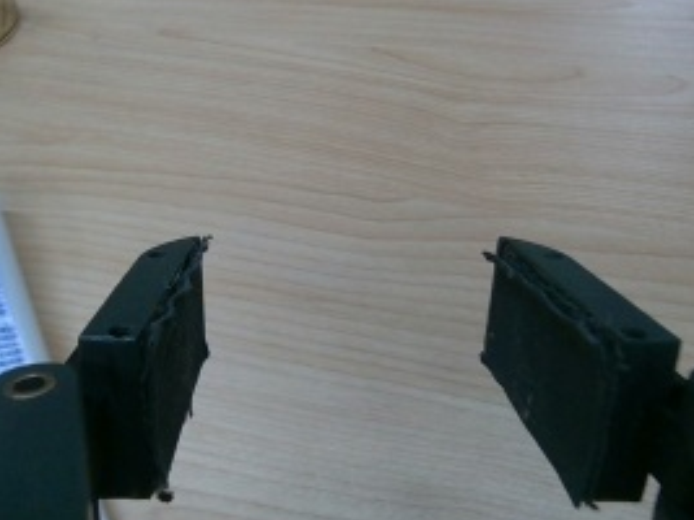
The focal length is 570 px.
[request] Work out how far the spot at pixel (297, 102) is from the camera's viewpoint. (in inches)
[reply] 10.1 inches
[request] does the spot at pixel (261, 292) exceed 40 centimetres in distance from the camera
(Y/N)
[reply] N
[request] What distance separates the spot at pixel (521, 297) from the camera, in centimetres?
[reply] 9.4 centimetres
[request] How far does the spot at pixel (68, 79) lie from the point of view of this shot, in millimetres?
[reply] 275 millimetres
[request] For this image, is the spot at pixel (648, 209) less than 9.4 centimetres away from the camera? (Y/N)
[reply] N
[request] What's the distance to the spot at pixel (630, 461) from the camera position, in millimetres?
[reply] 78 millimetres
